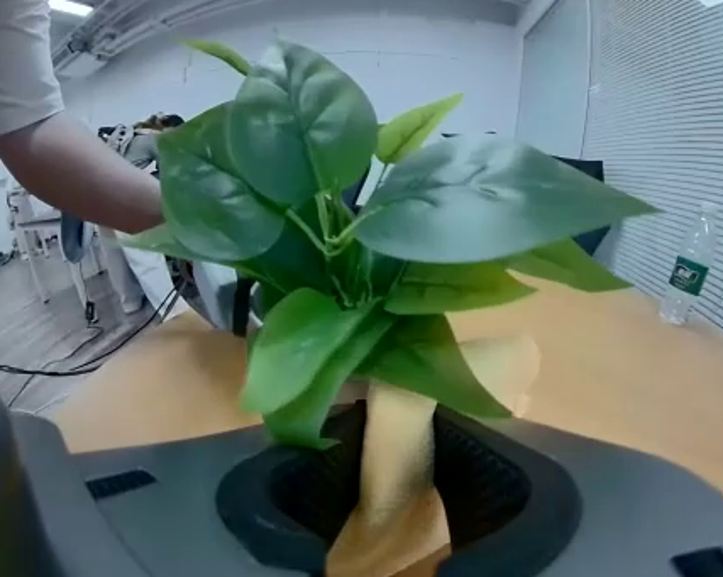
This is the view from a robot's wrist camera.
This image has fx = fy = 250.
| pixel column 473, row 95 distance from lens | 1.91 m |
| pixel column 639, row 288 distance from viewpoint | 0.62 m |
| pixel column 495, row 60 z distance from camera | 1.72 m |
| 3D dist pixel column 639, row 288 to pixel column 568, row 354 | 0.88 m |
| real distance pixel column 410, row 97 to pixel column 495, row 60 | 0.94 m |
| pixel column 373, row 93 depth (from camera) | 2.14 m |
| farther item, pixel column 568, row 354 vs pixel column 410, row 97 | pixel column 410, row 97 |
